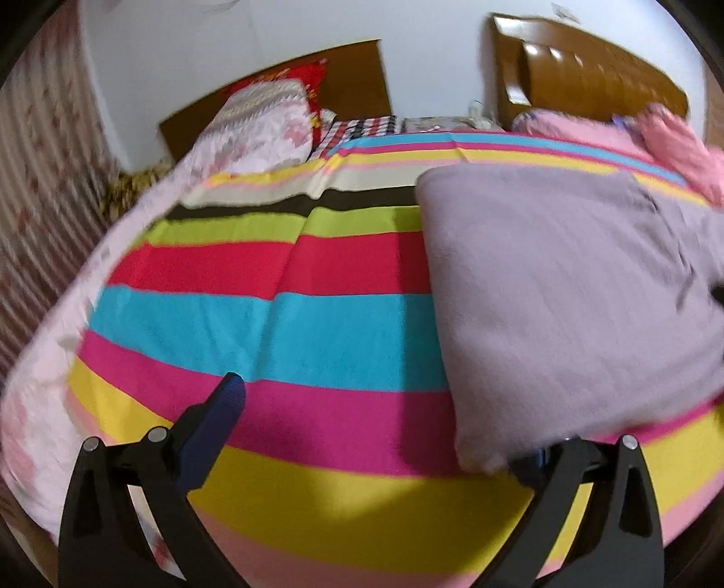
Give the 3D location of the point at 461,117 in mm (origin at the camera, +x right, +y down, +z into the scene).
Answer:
(549, -984, 1213)

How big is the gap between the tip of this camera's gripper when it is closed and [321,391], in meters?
0.027

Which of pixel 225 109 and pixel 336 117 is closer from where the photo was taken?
pixel 225 109

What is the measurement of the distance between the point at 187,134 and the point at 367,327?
1.961 meters

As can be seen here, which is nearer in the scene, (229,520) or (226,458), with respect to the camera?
(229,520)

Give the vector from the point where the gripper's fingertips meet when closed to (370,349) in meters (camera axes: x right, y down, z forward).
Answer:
(0.006, -0.007, 0.022)

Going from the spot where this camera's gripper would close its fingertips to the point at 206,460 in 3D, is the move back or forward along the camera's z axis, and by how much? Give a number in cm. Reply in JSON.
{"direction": "back", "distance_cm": 6.3}

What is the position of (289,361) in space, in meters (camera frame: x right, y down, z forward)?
(-0.042, 0.037, 0.158)

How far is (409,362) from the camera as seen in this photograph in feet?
0.460

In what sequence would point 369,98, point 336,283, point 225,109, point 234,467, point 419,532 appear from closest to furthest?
point 419,532 → point 234,467 → point 336,283 → point 225,109 → point 369,98

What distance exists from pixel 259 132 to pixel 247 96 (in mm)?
301

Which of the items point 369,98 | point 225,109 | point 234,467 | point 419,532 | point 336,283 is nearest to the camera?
point 419,532

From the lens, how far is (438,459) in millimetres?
102

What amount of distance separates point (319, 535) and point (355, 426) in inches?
2.22

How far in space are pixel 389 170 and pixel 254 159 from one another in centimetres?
71.9

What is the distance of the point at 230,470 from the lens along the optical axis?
11.4 cm

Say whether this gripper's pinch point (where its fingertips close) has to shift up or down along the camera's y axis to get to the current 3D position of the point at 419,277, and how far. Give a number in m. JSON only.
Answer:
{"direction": "up", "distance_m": 0.048}

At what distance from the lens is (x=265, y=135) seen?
2.951ft

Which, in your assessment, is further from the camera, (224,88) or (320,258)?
(224,88)

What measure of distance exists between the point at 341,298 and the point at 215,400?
111 millimetres

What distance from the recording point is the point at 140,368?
176 millimetres

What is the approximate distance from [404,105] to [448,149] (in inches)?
49.06

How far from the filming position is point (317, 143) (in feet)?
3.353

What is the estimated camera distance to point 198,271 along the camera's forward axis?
232mm

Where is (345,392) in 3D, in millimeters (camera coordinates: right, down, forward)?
(-8, 48, 138)

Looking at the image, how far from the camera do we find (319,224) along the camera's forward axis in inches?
9.67

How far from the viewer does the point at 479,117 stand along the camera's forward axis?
3.527ft
